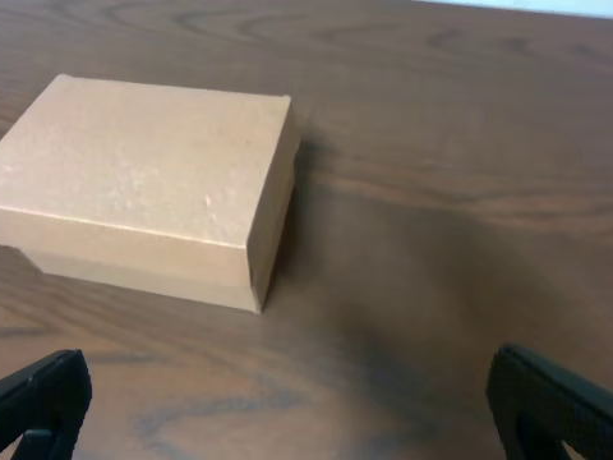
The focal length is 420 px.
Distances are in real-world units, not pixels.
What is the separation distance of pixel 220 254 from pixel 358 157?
0.702 feet

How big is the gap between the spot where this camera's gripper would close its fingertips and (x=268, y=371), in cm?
21.1

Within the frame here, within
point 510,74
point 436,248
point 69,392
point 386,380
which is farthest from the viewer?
point 510,74

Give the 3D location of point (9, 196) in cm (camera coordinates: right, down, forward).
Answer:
(-18.4, -2.1, 24.6)

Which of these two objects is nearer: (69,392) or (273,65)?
(69,392)

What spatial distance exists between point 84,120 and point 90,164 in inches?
1.75

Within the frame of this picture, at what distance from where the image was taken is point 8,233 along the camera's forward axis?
25.9 cm

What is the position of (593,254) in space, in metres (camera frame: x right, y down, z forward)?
(0.232, 0.020, 0.345)

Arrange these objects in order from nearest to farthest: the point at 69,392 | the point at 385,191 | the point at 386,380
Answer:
the point at 69,392
the point at 386,380
the point at 385,191

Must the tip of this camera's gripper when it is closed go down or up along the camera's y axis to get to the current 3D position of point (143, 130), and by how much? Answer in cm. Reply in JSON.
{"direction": "up", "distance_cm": 10.3}

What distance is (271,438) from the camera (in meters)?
0.27

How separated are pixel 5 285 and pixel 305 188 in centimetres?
26.8

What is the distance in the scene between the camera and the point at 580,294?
327 mm

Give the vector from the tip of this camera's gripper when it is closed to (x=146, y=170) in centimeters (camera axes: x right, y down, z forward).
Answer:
(-9.7, -7.2, 16.4)

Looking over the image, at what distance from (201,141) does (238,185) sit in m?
0.05

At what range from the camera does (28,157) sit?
26.5cm

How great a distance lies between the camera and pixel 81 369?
0.303 feet

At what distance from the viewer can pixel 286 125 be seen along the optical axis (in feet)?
0.96

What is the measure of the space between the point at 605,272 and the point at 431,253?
0.443 ft

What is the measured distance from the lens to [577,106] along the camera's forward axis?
44.1 cm

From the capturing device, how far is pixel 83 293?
32.6cm

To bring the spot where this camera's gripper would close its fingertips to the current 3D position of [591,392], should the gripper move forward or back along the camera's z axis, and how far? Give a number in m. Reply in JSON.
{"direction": "back", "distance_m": 0.023}

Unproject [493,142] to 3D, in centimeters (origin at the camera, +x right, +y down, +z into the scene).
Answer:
(18.3, -8.6, 41.5)

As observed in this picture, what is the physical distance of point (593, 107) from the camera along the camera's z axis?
440 mm

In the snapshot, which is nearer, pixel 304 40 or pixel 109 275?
pixel 109 275

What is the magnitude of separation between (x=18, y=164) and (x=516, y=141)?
0.43 meters
